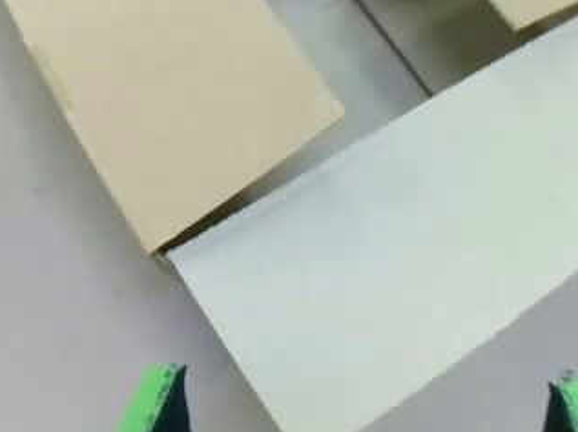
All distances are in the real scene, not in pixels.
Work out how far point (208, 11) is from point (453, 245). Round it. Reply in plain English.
I'd say 7 inches.
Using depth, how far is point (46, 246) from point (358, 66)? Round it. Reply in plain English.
Estimated: 10 inches.
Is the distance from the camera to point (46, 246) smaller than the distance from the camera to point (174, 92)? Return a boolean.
false
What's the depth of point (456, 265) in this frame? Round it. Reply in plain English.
Point (456, 265) sits about 13 inches away.
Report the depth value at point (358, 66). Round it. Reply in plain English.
Roughly 19 inches from the viewpoint.
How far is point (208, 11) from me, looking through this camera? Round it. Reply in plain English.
It's about 13 inches away.
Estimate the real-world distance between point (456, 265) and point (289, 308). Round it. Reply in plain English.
approx 4 inches
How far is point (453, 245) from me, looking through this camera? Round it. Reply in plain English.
13 inches.
